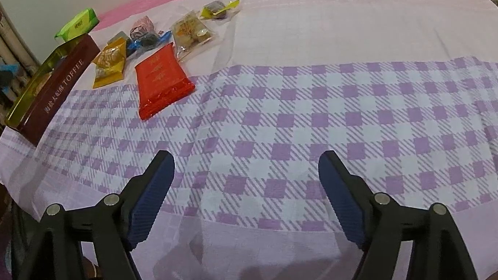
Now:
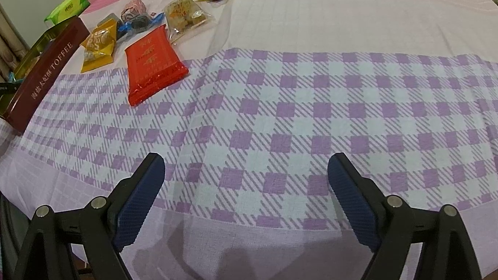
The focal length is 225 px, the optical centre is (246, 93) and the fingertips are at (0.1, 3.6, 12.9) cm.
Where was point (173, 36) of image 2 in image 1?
[180, 53]
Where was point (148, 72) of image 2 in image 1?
[157, 88]
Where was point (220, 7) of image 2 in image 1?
[224, 24]
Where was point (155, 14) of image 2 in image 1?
[163, 32]
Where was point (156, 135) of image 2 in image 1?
[166, 146]
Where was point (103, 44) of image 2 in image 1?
[114, 62]
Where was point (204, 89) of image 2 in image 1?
[210, 104]
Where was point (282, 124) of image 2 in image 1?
[282, 134]
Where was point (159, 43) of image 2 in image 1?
[167, 60]
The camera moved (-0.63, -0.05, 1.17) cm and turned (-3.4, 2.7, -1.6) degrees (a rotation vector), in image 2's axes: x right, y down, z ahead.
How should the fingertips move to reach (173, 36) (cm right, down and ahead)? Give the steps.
Match in image 1: (180, 53)
Lens distortion: small
With the camera's turn undone = (180, 53) rotated by (3.4, -2.7, 1.6) degrees = (169, 36)
Shift in x = 169 - 173 = -4 px, too small to triangulate
Depth: about 24.5 cm
Right of the camera: about -8.5 cm
Down from the camera: about -6.7 cm
Offset = (right, down, depth) - fingertips = (-8.5, -6.7, 24.5) - (0.1, 3.6, 12.9) = (-8.6, -10.3, 11.6) cm
Between the fingers? no
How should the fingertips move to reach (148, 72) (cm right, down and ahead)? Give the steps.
Match in image 1: (157, 88)
Lens distortion: small
With the camera's turn undone = (157, 88) rotated by (3.4, -2.7, 1.6) degrees = (145, 72)
Shift in x = 145 - 148 = -3 px, too small to triangulate
Depth: about 19.6 cm
Right of the camera: about -9.2 cm
Down from the camera: about -2.0 cm
Offset = (right, down, depth) - fingertips = (-9.2, -2.0, 19.6) - (0.1, 3.6, 12.9) = (-9.3, -5.6, 6.7) cm
Between the fingers? no
